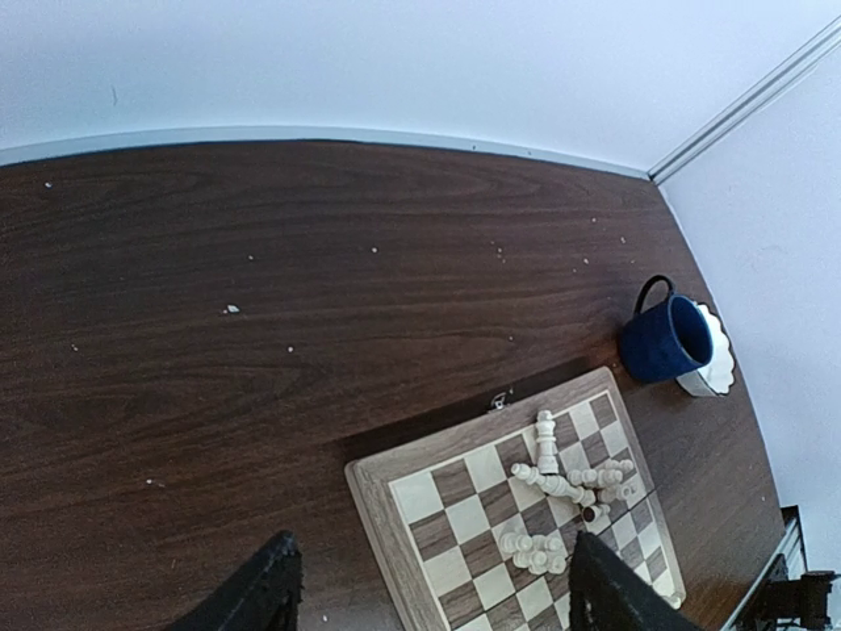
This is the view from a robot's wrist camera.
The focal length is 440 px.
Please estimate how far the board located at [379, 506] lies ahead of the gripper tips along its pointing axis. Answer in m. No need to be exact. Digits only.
0.15
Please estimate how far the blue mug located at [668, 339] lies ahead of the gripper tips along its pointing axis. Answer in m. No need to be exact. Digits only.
0.32
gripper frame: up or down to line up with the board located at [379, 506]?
down
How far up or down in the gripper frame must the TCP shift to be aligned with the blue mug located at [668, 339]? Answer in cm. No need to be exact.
10 down
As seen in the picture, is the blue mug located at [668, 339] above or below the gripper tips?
above
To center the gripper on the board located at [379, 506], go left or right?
left
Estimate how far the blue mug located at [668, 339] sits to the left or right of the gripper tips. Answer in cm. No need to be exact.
25 right
